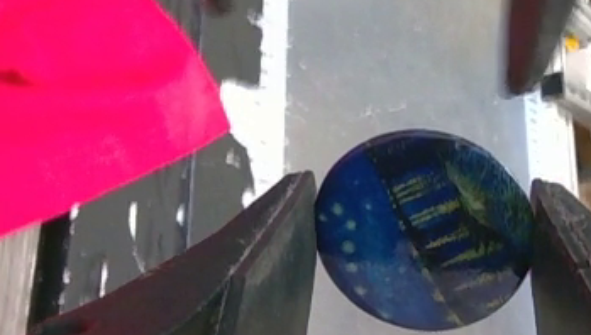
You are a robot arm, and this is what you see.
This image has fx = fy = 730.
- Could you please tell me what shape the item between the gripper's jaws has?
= It appears round, like a flat disc.
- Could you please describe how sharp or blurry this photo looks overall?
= Somewhat blurry and low-resolution
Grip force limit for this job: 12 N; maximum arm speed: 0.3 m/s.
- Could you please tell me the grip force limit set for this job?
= 12 N
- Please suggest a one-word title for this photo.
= Grasp
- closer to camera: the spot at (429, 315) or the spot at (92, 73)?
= spot at (429, 315)
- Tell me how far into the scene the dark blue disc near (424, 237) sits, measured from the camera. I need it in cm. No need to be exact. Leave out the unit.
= 13
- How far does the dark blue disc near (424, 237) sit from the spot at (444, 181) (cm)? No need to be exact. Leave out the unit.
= 1
